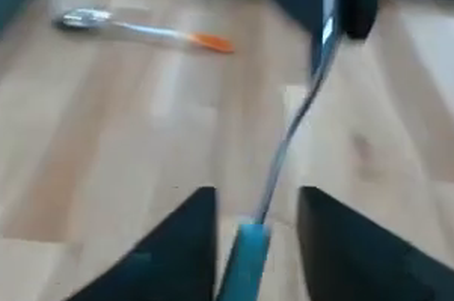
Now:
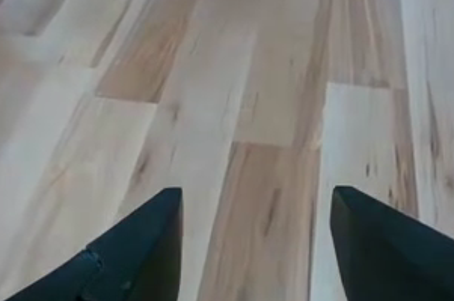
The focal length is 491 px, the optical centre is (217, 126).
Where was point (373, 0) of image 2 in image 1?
[265, 131]
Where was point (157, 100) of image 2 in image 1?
[60, 239]
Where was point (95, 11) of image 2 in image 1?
[0, 143]
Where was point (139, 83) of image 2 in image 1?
[42, 221]
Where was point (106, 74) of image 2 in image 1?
[8, 212]
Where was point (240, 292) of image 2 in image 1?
out of view
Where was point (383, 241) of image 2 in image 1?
on the gripper
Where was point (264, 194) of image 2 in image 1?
out of view
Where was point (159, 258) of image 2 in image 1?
on the gripper
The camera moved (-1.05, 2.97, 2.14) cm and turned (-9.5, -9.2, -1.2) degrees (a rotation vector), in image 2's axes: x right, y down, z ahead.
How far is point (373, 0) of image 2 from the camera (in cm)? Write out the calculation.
Match in image 1: (265, 131)
Lens distortion: small
Without the rotation = (265, 131) rotated by (9.5, 9.2, 1.2) degrees = (349, 50)
Parallax in y = 50 - 0 = 50 px
Pixels from centre = 50 - 126 = -76 px
Depth = (focal length * move down - pixels from centre * move ahead) / parallax = (491 * 2.97 - (-76) * 2.14) / 50 = (1458.27 - (-162.64)) / 50 = 1620.91 / 50 = 32.4 cm
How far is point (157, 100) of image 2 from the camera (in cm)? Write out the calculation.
Match in image 1: (60, 239)
Lens distortion: small
Without the rotation = (60, 239) rotated by (9.5, 9.2, 1.2) degrees = (145, 151)
Parallax in y = 151 - 100 = 51 px
Pixels from centre = 151 - 126 = 25 px
Depth = (focal length * move down - pixels from centre * move ahead) / parallax = (491 * 2.97 - 25 * 2.14) / 51 = (1458.27 - 53.5) / 51 = 1404.77 / 51 = 27.5 cm
